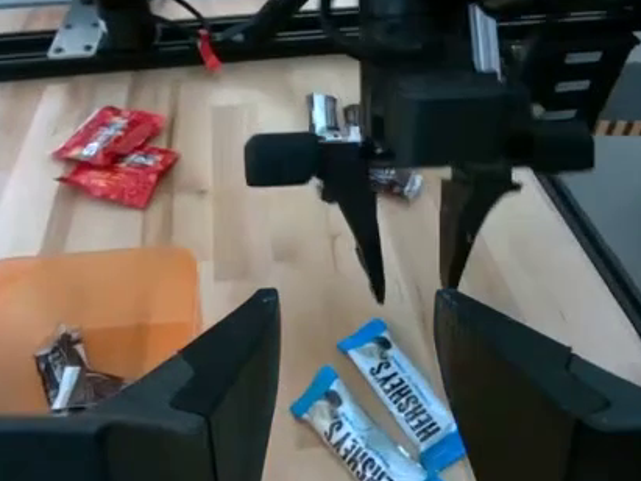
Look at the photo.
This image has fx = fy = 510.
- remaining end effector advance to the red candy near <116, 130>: 36.6 cm
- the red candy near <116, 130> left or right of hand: left
